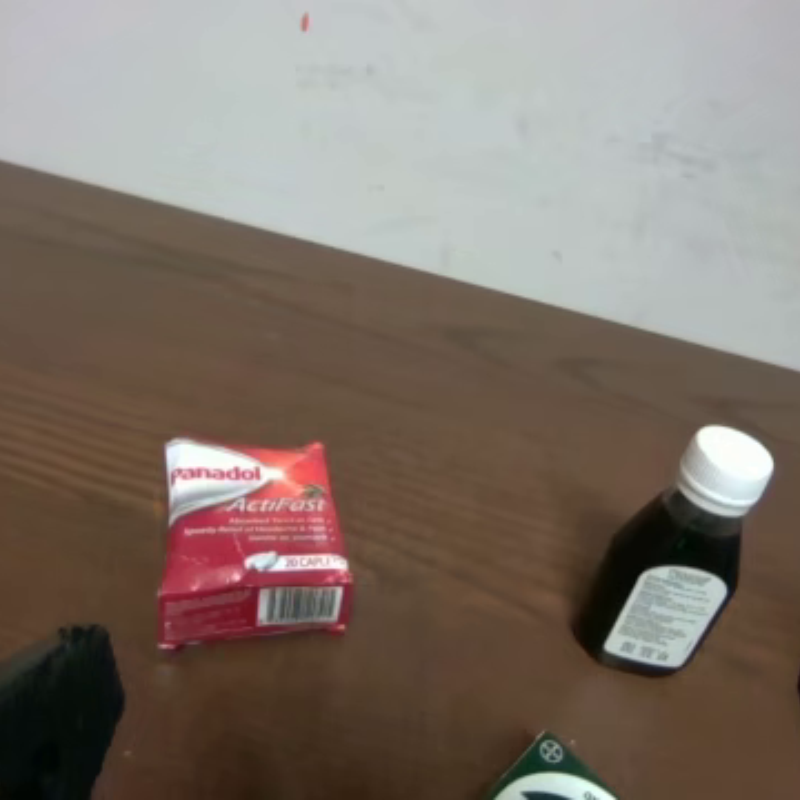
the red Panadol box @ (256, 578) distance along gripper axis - 138 mm
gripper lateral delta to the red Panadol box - left: 68 mm
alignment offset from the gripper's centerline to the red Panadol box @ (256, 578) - left: 68 mm, down: 103 mm
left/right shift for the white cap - right: 101 mm
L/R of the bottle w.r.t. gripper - right
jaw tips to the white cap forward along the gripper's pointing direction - 149 mm
